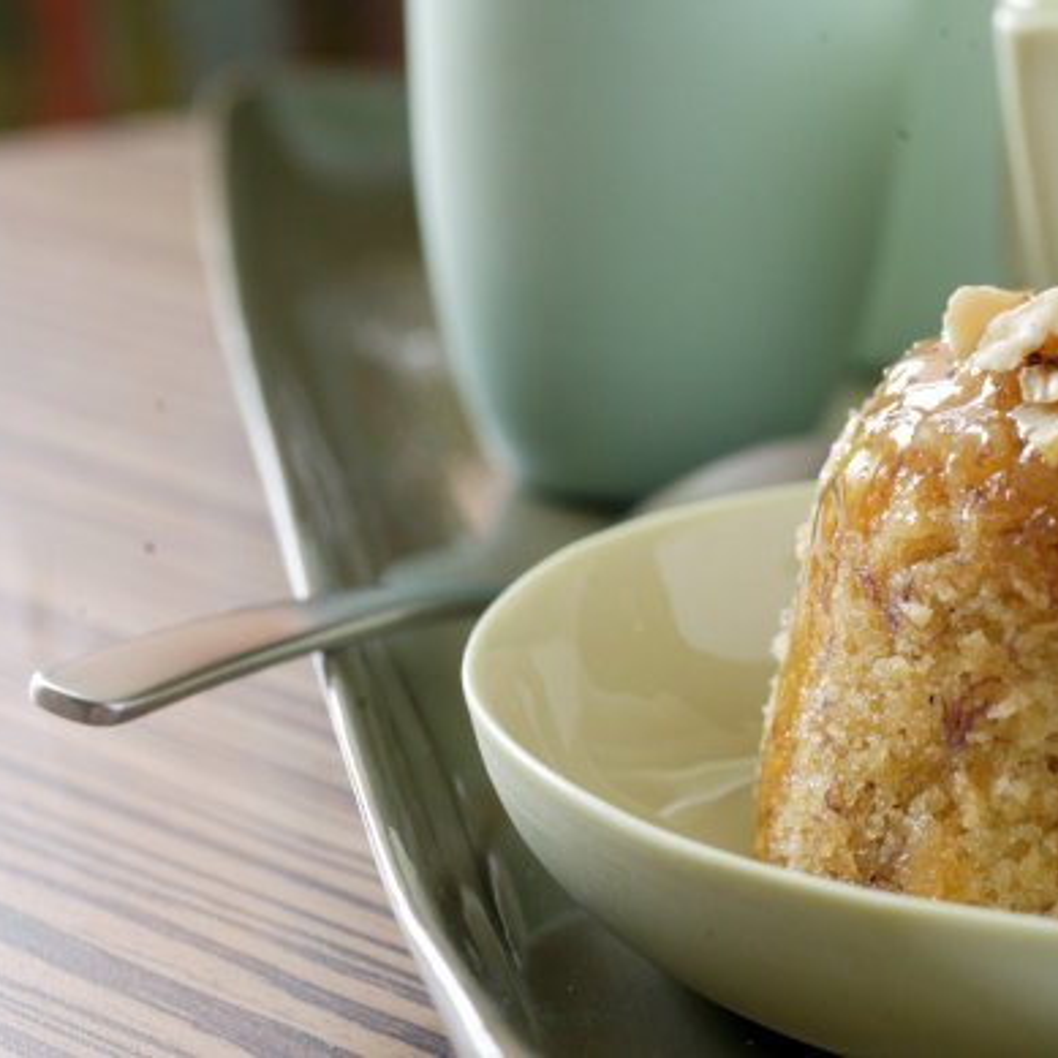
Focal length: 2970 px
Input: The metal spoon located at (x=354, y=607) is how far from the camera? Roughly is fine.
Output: approximately 0.36 metres
